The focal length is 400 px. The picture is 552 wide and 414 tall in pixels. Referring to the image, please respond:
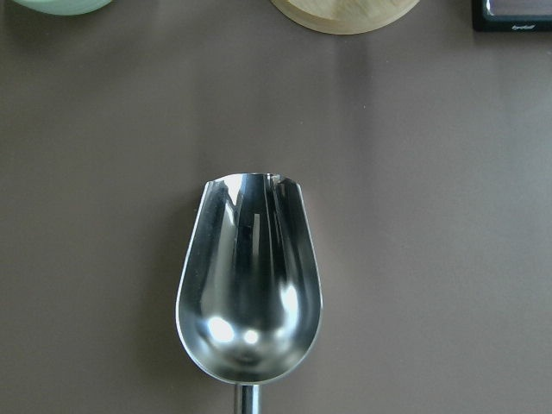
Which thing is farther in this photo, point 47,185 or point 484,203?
point 47,185

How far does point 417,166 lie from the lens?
0.997 ft

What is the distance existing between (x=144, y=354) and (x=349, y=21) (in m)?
0.302

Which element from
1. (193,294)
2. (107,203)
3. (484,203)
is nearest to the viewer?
(193,294)

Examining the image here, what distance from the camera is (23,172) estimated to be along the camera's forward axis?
0.326 meters

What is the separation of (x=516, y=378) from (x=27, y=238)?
0.388 meters

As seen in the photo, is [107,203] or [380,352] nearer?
[380,352]

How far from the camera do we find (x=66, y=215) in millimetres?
320

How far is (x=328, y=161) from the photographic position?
309 mm

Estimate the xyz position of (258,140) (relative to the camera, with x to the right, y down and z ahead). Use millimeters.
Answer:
(-15, -52, 314)

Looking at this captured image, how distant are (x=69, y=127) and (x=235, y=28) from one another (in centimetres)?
15.7

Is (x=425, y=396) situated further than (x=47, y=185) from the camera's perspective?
No

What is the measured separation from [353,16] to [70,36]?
0.766 ft

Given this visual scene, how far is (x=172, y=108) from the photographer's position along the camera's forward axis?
1.054 feet

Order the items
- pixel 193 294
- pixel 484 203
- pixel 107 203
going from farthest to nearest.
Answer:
pixel 107 203 > pixel 484 203 > pixel 193 294

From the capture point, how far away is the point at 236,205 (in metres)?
0.297

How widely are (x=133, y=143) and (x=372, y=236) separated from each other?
0.202 m

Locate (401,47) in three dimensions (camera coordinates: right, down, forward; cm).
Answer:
(9.8, -12.5, 31.3)

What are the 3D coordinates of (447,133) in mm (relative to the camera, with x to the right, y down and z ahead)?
(130, -55, 304)

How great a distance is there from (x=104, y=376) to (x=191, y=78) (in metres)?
0.244

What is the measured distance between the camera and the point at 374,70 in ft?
1.025

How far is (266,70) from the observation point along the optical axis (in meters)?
0.319

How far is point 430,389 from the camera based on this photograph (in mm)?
289
